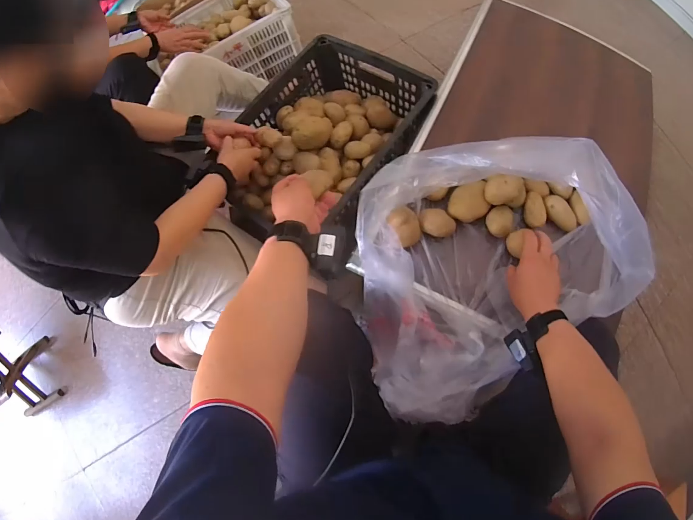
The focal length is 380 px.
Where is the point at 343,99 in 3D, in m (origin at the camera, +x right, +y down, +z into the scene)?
(-0.005, -0.431, 0.944)

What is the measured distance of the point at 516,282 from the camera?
566 millimetres

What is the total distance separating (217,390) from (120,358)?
3.259 ft

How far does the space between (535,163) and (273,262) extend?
1.350 feet

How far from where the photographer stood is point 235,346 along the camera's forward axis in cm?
34.6

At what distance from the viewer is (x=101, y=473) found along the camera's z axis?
925 mm

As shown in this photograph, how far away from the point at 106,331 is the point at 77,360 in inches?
7.50

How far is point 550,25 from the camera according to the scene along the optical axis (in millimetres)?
855

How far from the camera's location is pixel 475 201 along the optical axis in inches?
26.14

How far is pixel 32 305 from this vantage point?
3.868ft

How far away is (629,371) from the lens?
0.879 meters

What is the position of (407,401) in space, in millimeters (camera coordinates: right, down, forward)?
(100, 230, 573)

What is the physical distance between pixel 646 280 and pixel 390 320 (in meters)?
0.449

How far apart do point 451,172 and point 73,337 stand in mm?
1369

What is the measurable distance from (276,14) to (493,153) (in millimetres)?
873

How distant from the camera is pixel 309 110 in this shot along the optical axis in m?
0.901

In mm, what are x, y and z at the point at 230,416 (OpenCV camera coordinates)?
(-98, 133, 287)

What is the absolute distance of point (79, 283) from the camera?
1.732 ft
